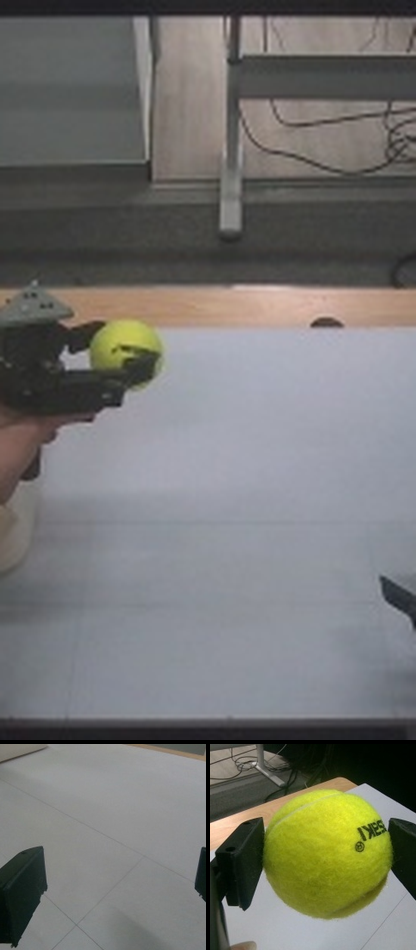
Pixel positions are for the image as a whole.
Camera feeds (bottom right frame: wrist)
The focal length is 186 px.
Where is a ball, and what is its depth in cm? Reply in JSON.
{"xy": [327, 854], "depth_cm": 8.3}
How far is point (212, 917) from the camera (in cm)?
5.2
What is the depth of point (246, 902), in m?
0.09
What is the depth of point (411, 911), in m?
0.33
